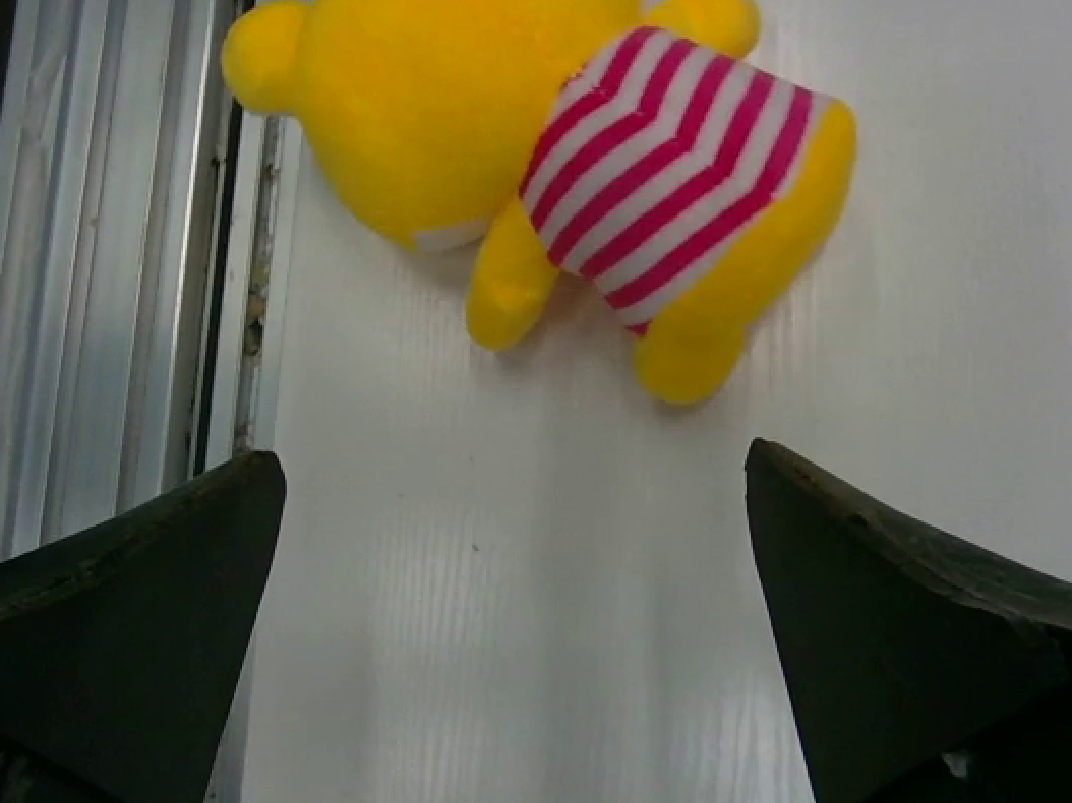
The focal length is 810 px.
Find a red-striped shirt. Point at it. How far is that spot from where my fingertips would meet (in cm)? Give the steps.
Where the fingertips would meet: pixel (511, 465), depth: about 14.9 cm
Red-striped shirt: pixel (672, 141), depth: about 20.0 cm
Ahead = object depth - fingertip depth = 20.0 - 14.9 = 5.1 cm
Right of the fingertips: about 3.8 cm
Down from the fingertips: about -7.4 cm
Total distance = sqrt(ahead^2 + right^2 + down^2) = sqrt(5.1^2 + 3.8^2 + (-7.4)^2) = 9.8 cm
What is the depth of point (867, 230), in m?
0.27
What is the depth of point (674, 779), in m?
0.26
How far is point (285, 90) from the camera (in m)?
0.24
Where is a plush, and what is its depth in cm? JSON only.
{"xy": [483, 82], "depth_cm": 21.3}
